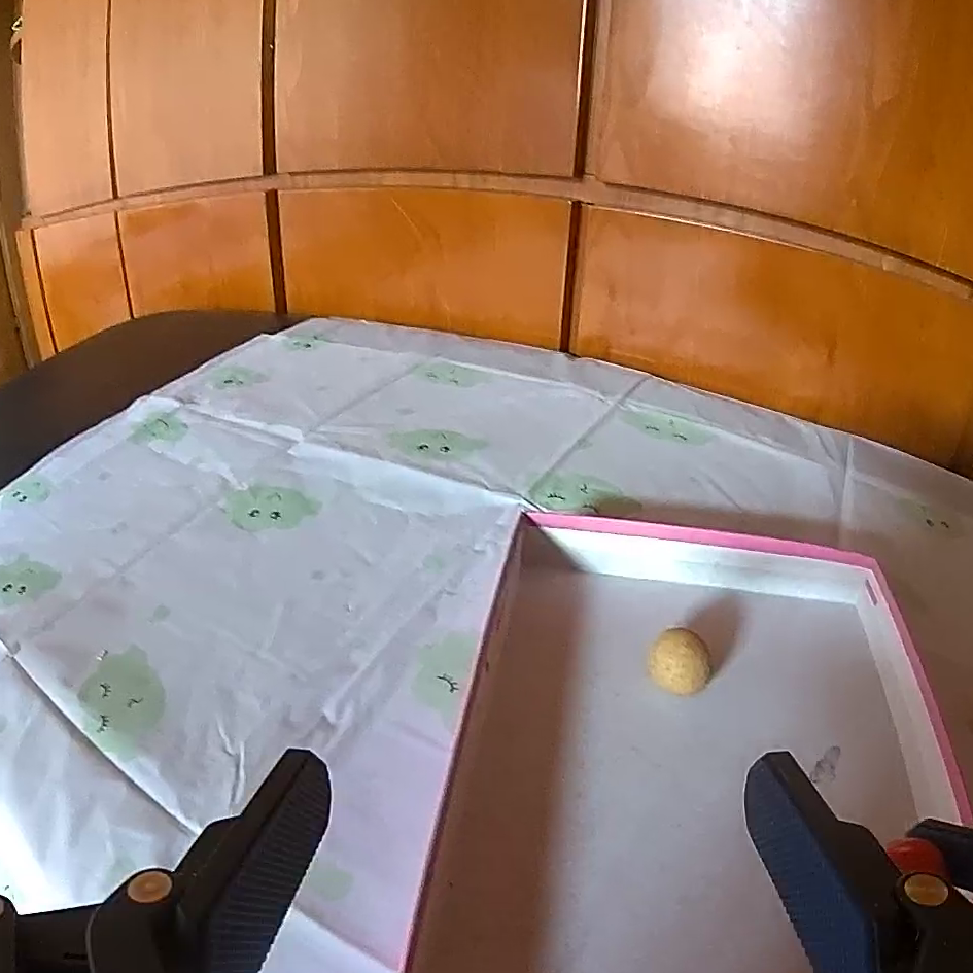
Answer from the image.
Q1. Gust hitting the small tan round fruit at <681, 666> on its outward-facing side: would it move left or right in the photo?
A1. left

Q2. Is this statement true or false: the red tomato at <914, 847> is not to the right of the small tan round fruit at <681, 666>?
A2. false

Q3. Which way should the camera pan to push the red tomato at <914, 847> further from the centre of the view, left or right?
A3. left

